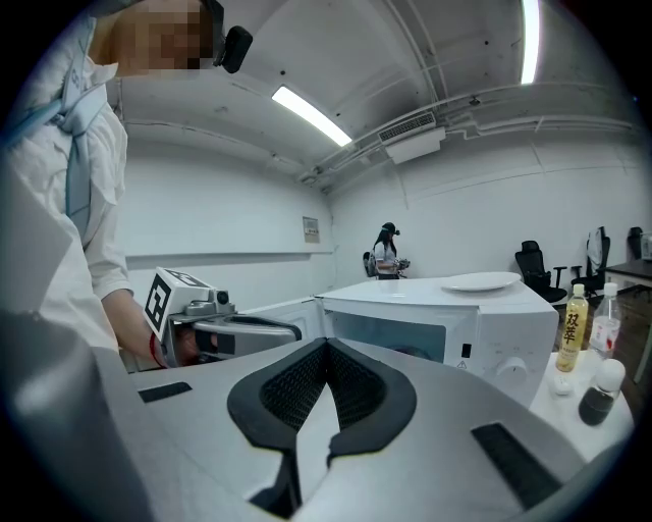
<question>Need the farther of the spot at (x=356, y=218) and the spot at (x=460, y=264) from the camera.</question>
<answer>the spot at (x=356, y=218)</answer>
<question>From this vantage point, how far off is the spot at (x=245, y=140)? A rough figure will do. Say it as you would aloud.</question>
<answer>one hundred seventy-two centimetres</answer>
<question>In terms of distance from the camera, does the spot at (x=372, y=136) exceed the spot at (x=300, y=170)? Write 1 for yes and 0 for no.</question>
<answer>0</answer>
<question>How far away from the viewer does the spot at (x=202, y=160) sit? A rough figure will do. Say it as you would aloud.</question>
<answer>one hundred sixty-four centimetres</answer>
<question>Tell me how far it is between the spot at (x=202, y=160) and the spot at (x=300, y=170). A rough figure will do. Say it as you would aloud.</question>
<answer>one hundred seventy-six centimetres</answer>
